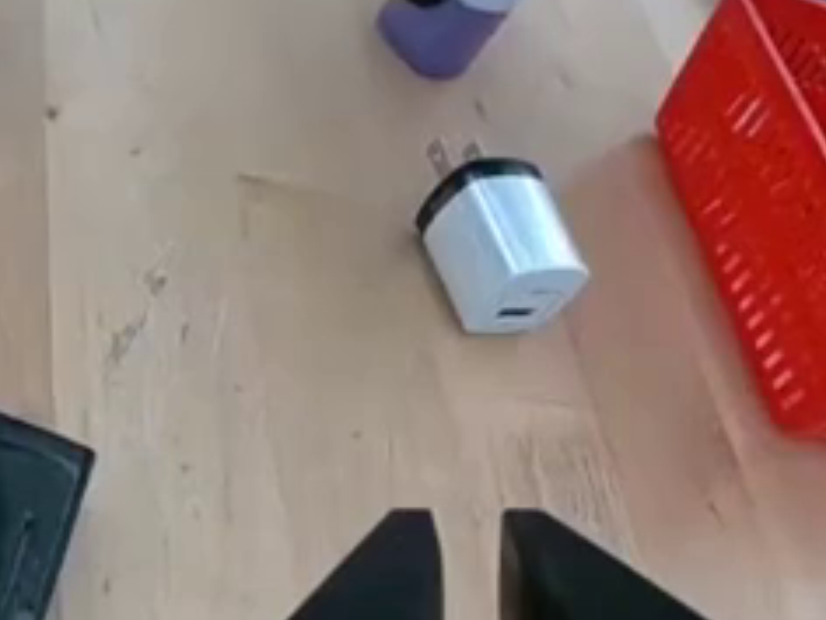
Input: Judging by the image, how wide do you think the white plug is (millimeters)?
Output: 33 mm
Input: Range to the white plug (millimeters)?
Output: 272 mm
